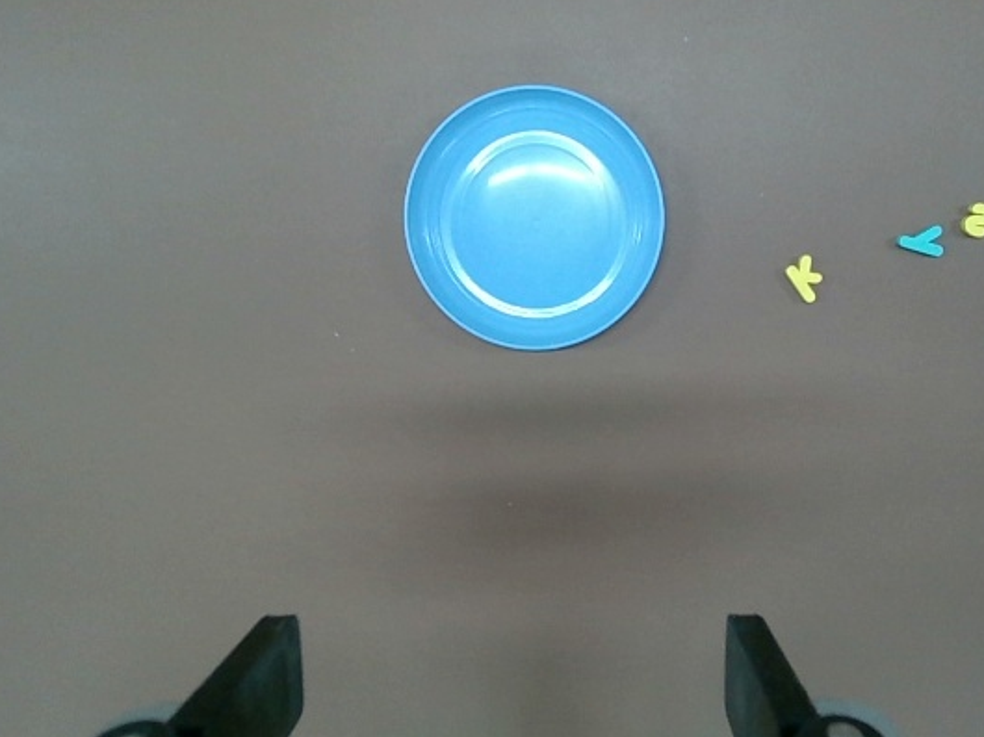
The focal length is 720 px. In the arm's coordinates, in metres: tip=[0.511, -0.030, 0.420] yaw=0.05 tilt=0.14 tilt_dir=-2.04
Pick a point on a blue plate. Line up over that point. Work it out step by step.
Blue plate: pixel (537, 219)
Where the gripper would land: (583, 330)
Error right in the picture ≈ -0.036 m
Error up in the picture ≈ 0.085 m
Picture right, in the arm's axes = (cos(yaw), sin(yaw)) = (cos(0.05), sin(0.05)) = (0.999, 0.050)
Picture up, in the arm's axes = (-sin(yaw), cos(yaw)) = (-0.050, 0.999)
Move = error right × picture right + error up × picture up = -0.036 × (0.999, 0.050) + 0.085 × (-0.050, 0.999) = (-0.040, 0.083) m
New position = tip + move = (0.511, -0.030) + (-0.040, 0.083) = (0.471, 0.053) m
Length of the move = √((-0.040)² + 0.083²) = 0.092 m
Lined up before moving (within 0.02 m)? 0.092 ≥ 0.02, so no
